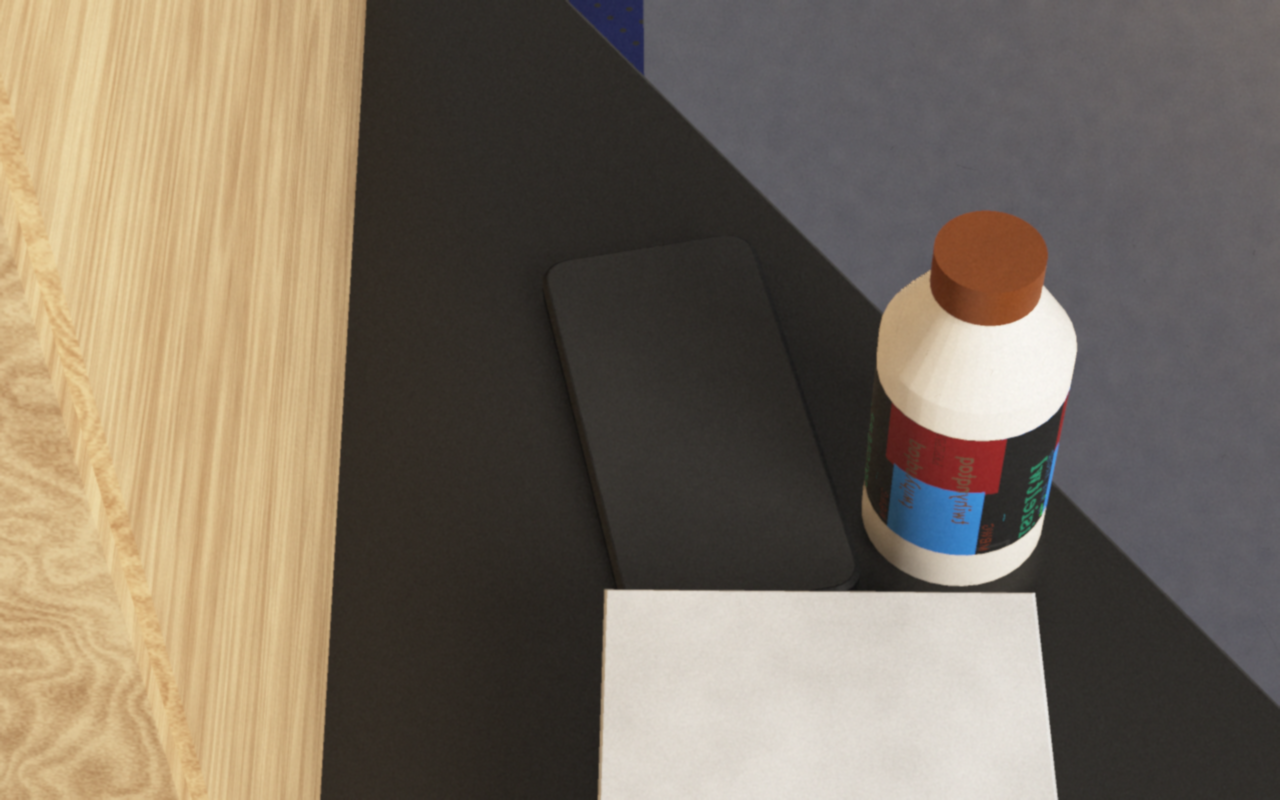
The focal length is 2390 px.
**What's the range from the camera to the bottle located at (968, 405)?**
Roughly 63.9 cm from the viewpoint.

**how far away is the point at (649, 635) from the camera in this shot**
That's 63.7 cm.

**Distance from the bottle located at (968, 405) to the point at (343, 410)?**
roughly 20.9 cm

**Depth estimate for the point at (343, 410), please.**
Roughly 74.5 cm from the viewpoint.

